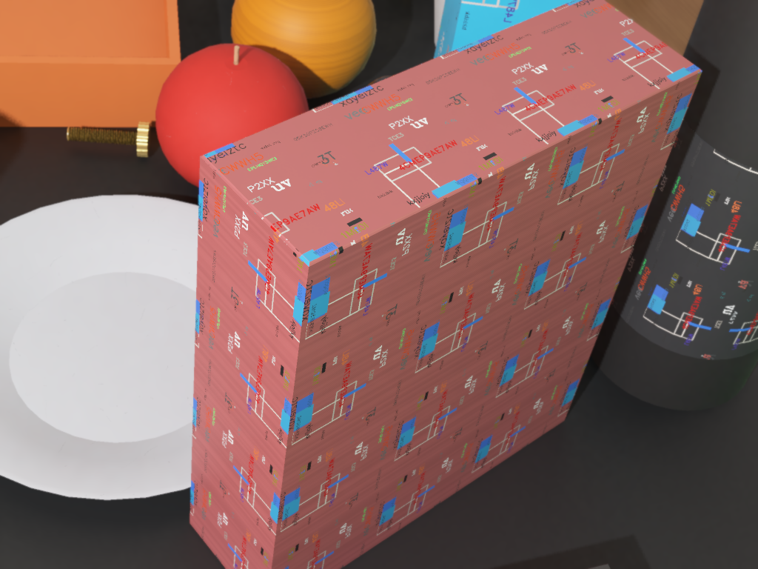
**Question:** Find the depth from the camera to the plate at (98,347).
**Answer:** 58.8 cm.

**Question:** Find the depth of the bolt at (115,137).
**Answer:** 67.8 cm.

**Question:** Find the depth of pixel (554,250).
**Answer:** 46.0 cm.

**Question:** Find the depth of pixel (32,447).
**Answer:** 53.7 cm.

